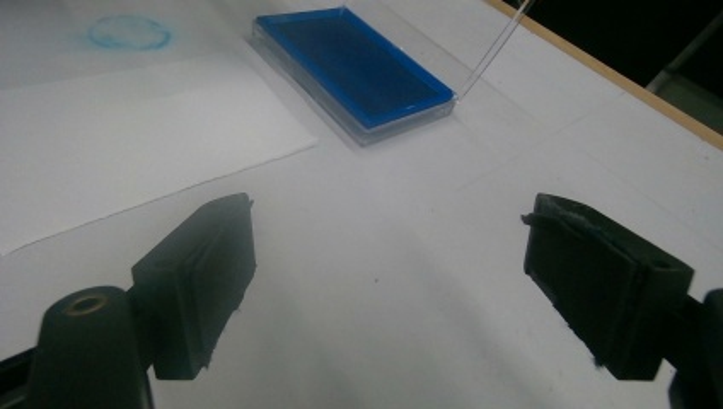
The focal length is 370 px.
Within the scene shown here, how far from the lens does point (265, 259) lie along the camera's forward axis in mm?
165

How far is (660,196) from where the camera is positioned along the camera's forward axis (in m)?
0.268

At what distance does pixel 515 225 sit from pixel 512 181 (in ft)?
0.125

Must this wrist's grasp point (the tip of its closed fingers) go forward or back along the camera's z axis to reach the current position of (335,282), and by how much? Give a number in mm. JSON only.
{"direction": "forward", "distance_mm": 54}

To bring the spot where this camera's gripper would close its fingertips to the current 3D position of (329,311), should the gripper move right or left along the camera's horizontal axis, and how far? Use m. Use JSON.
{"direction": "left", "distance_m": 0.022}

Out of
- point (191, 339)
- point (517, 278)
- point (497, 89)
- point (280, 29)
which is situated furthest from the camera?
point (497, 89)

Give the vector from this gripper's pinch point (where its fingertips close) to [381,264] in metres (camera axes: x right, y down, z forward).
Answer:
(0.001, 0.020, 0.065)

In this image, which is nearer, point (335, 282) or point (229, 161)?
point (335, 282)

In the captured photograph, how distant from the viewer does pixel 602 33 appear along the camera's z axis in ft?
4.823

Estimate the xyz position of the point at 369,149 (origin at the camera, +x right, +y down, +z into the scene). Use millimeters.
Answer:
(6, -35, 229)

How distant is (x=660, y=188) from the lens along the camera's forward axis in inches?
10.85

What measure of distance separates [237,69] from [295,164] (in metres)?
0.095

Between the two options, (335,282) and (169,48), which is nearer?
(335,282)

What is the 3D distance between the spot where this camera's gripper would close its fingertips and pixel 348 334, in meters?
0.062

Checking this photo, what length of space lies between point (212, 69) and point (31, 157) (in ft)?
0.374

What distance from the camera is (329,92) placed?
235 mm

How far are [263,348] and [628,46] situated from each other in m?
1.796

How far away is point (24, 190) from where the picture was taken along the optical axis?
0.527 ft

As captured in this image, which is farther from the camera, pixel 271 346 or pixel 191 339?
pixel 271 346

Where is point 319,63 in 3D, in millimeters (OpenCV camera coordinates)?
(-27, -96, 251)

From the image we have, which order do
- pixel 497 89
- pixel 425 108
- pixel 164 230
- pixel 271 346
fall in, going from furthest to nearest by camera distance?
1. pixel 497 89
2. pixel 425 108
3. pixel 164 230
4. pixel 271 346

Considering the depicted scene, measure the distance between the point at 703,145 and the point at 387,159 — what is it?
12.40 inches

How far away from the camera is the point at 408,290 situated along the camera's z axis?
17.2 cm

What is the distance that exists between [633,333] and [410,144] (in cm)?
18.5

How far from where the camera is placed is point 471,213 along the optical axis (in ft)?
0.698

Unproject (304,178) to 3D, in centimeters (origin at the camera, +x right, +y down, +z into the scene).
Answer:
(-3.0, -1.5, 20.2)

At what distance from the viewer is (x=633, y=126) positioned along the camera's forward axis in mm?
330
